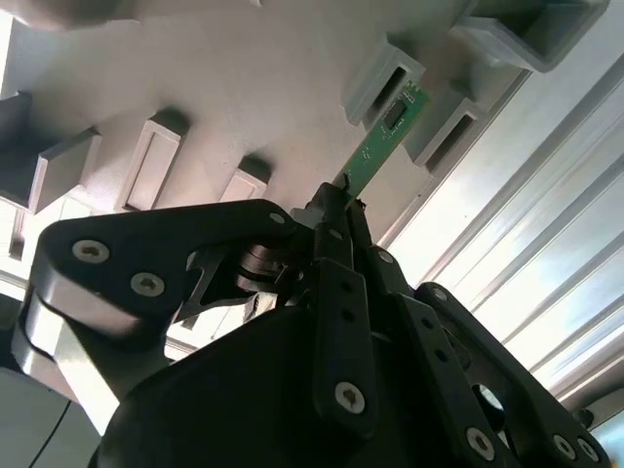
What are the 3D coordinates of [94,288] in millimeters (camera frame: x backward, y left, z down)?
(-69, 39, 10)

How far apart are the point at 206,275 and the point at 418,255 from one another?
164mm

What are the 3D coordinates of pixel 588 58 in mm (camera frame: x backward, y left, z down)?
(-176, -128, -80)

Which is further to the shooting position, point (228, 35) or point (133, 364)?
point (228, 35)

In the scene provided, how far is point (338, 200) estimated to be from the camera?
15.2 centimetres

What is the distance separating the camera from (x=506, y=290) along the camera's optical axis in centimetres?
24.7

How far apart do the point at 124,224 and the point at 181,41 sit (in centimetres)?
12.2

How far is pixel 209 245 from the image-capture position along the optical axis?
94mm

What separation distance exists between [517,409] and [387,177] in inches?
5.18

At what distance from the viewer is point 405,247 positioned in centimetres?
23.3

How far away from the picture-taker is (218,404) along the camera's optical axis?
62 millimetres

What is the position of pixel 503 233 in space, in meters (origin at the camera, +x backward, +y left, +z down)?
(-0.226, -0.113, 0.001)

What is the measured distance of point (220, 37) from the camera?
6.73 inches

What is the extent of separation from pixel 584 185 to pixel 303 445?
21.8 cm

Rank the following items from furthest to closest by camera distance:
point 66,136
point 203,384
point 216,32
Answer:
point 66,136 → point 216,32 → point 203,384

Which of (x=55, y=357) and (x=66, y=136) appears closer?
(x=55, y=357)

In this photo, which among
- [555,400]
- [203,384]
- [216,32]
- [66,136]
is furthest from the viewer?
[66,136]

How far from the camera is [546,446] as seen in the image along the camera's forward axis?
0.081 meters

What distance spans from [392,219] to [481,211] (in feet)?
0.169

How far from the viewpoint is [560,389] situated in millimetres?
293

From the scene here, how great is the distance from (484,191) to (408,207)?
1.69 inches

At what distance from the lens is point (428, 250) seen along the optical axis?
0.766ft

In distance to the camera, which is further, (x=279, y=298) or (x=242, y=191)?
(x=242, y=191)
